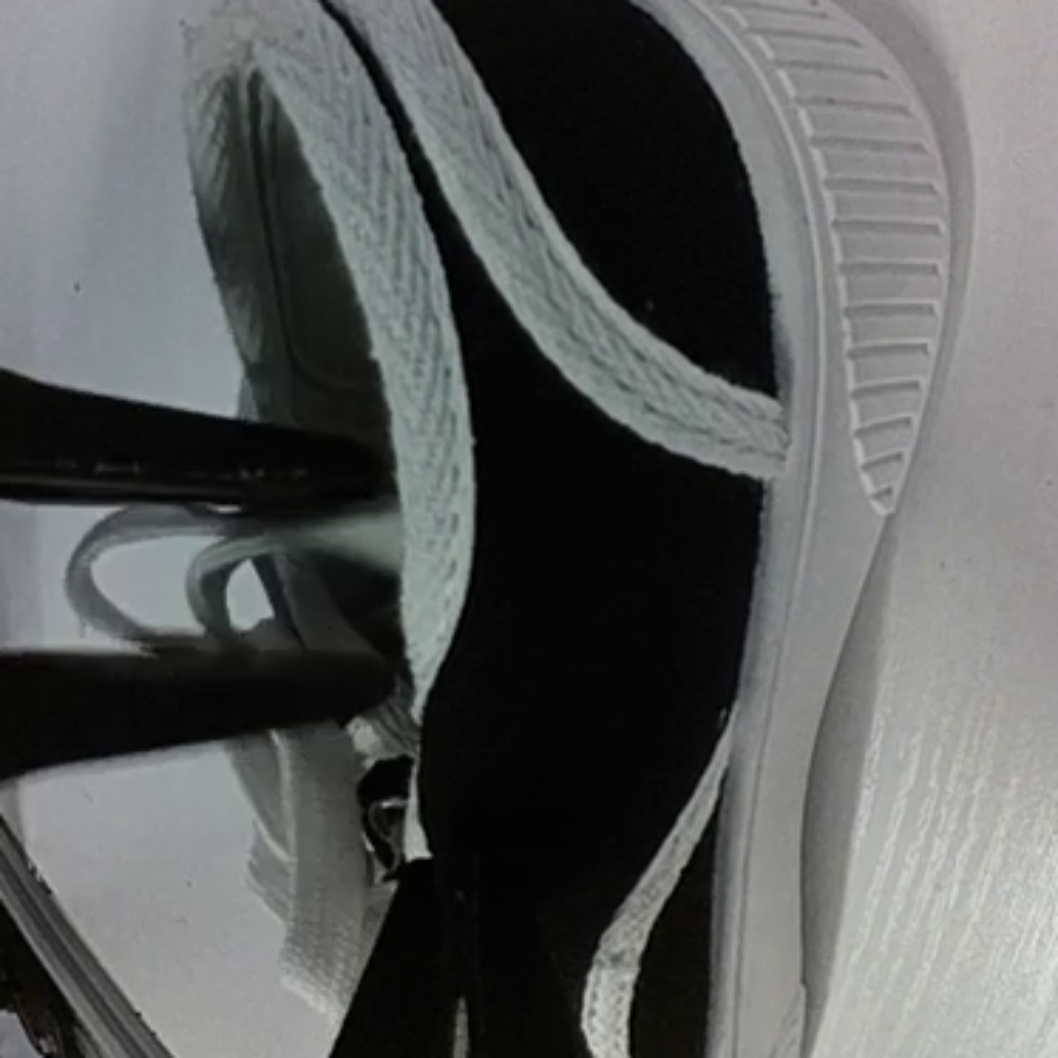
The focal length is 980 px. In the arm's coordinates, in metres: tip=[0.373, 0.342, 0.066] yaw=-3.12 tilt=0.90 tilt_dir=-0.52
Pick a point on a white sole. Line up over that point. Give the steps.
White sole: pixel (826, 114)
Spot straight below the gripper: (536, 862)
Offset right in the picture ≈ 0.020 m
Offset up in the picture ≈ 0.084 m
Picture right, in the arm's axes = (cos(yaw), sin(yaw)) = (cos(-3.12), sin(-3.12)) = (-1.000, -0.022)
Picture up, in the arm's axes = (-sin(yaw), cos(yaw)) = (0.022, -1.000)
Move = offset right · picture right + offset up · picture up = 0.020 · (-1.000, -0.022) + 0.084 · (0.022, -1.000) = (-0.018, -0.084) m
Goal = tip + move = (0.373, 0.342) + (-0.018, -0.084) = (0.355, 0.258) m
Distance to move = √((-0.018)² + (-0.084)²) = 0.086 m
Lined up already (within 0.02 m)? 0.086 ≥ 0.02, so no
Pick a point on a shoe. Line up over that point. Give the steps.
Shoe: pixel (582, 236)
Spot straight below the gripper: (536, 862)
Offset right in the picture ≈ 0.010 m
Offset up in the picture ≈ 0.068 m
Picture right, in the arm's axes = (cos(yaw), sin(yaw)) = (cos(-3.12), sin(-3.12)) = (-1.000, -0.022)
Picture up, in the arm's axes = (-sin(yaw), cos(yaw)) = (0.022, -1.000)
Move = offset right · picture right + offset up · picture up = 0.010 · (-1.000, -0.022) + 0.068 · (0.022, -1.000) = (-0.009, -0.068) m
Goal = tip + move = (0.373, 0.342) + (-0.009, -0.068) = (0.364, 0.274) m
Distance to move = √((-0.009)² + (-0.068)²) = 0.069 m
Lined up already (within 0.02 m)? 0.069 ≥ 0.02, so no
